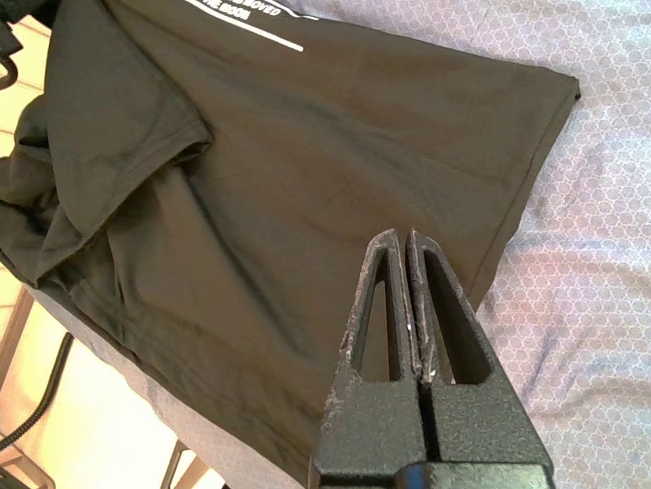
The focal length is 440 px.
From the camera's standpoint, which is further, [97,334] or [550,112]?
[97,334]

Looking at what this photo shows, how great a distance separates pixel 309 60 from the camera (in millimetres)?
323

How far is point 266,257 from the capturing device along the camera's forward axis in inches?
12.70

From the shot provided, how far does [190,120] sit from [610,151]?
1.002 ft

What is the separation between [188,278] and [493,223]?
0.229 metres

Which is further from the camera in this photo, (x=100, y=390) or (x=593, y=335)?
(x=100, y=390)

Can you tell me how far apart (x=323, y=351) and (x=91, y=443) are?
4.240ft

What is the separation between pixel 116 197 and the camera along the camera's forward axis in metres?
0.358

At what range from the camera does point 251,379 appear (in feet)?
1.057

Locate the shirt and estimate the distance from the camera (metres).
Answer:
(257,189), 0.337 metres

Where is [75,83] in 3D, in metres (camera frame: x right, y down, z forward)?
(-0.213, -0.138, 0.391)

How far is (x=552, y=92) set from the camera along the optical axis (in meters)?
0.247

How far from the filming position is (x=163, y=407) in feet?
1.313

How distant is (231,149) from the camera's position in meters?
0.355

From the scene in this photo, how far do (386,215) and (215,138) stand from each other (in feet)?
0.540

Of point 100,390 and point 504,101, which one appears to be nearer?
point 504,101

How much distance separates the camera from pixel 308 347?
30.3cm

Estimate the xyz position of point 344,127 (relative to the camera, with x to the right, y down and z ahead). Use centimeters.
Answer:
(1.3, -8.2, 30.7)
